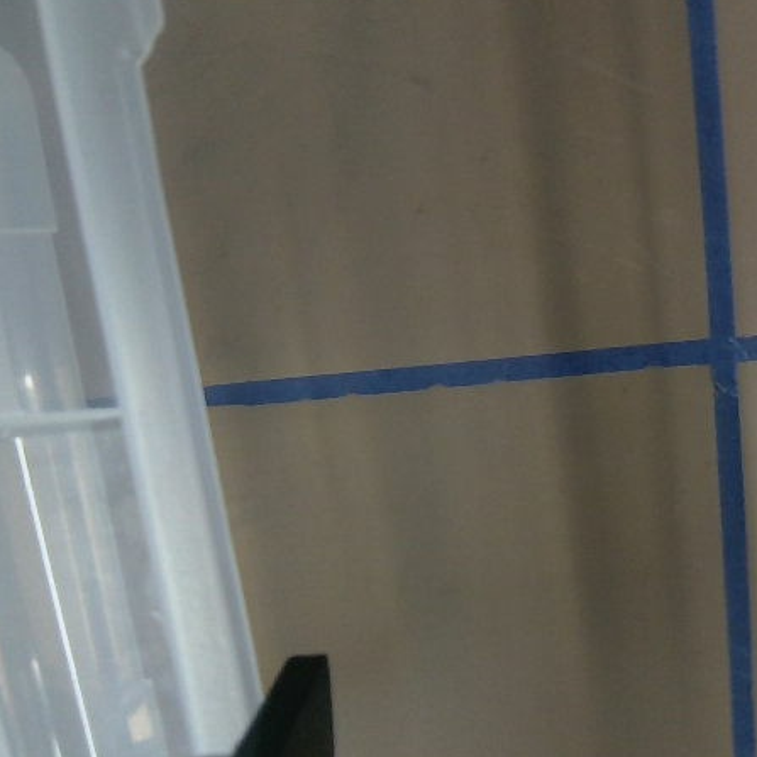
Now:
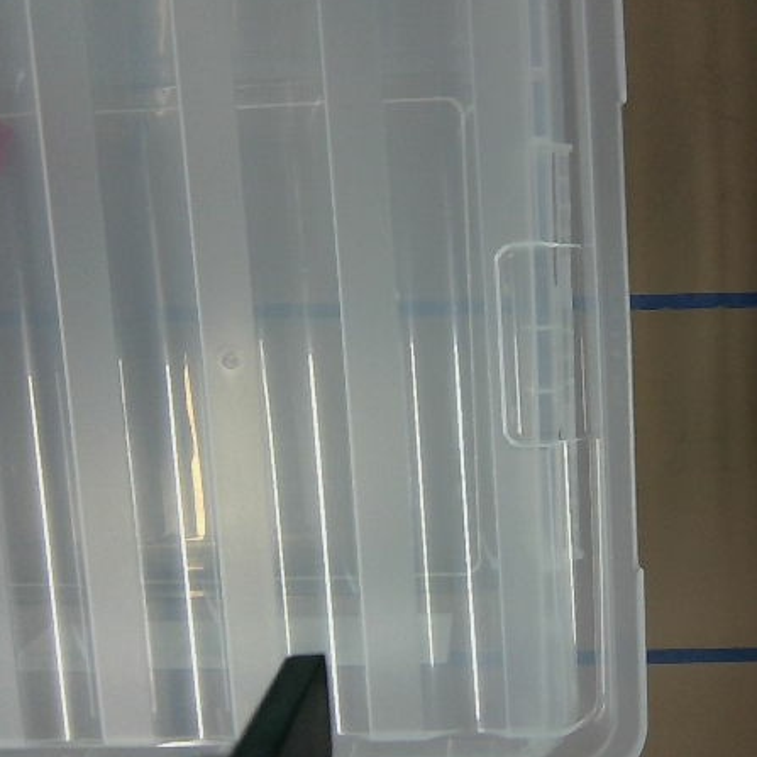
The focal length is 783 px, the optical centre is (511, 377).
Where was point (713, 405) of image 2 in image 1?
[448, 534]
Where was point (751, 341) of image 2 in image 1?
[495, 433]
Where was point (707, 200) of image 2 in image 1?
[400, 219]
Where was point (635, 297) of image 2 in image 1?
[308, 378]
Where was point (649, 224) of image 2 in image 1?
[314, 263]
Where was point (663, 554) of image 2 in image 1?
[397, 752]
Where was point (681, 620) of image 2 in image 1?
out of view
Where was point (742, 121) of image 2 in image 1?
[442, 85]
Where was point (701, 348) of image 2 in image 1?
[420, 449]
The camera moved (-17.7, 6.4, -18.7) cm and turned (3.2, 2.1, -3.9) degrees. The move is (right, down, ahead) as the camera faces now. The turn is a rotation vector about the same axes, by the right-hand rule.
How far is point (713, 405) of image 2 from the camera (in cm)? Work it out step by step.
Match in image 1: (448, 534)
Lens distortion: small
Without the rotation = (448, 534) rotated by (-3.2, -2.1, 3.9) degrees = (406, 575)
Disparity in x = 406 - 713 = -307 px
Pixels from centre = 406 - 511 = -105 px
Depth = (focal length * move right - pixels from centre * move ahead) / disparity = (783 * (-17.7) - (-105) * (-18.7)) / (-307) = (-13859.1 - 1963.5) / (-307) = -15822.6 / (-307) = 51.5 cm
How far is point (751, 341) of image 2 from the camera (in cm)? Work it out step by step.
Match in image 1: (495, 433)
Lens distortion: small
Without the rotation = (495, 433) rotated by (-3.2, -2.1, 3.9) degrees = (461, 475)
Disparity in x = 461 - 751 = -290 px
Pixels from centre = 461 - 511 = -50 px
Depth = (focal length * move right - pixels from centre * move ahead) / disparity = (783 * (-17.7) - (-50) * (-18.7)) / (-290) = (-13859.1 - 935) / (-290) = -14794.1 / (-290) = 51.0 cm
